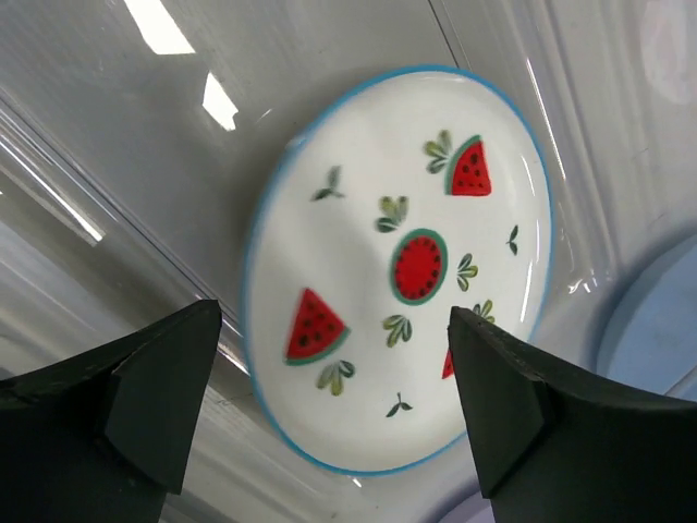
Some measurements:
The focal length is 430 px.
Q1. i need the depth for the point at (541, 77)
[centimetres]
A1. Around 24.0 centimetres.

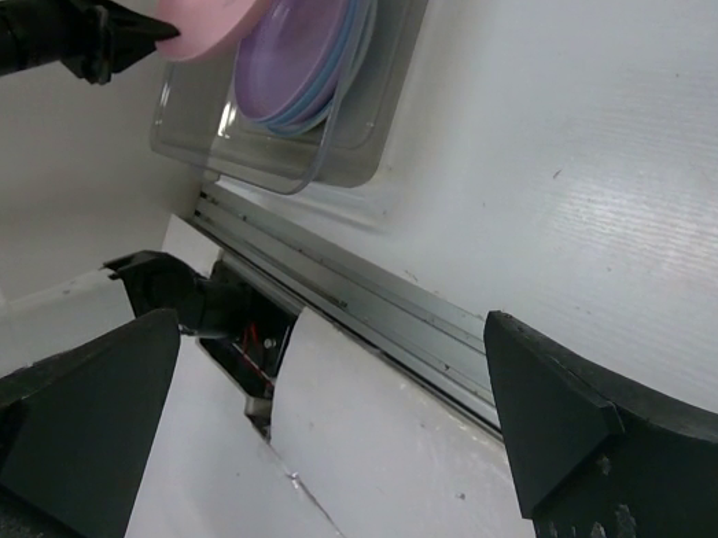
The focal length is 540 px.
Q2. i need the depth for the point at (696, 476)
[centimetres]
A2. Around 5.9 centimetres.

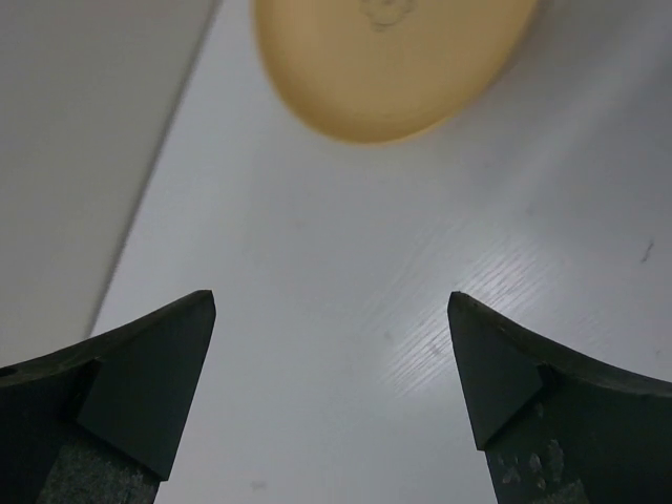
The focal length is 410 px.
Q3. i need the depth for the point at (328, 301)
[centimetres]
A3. Around 36.5 centimetres.

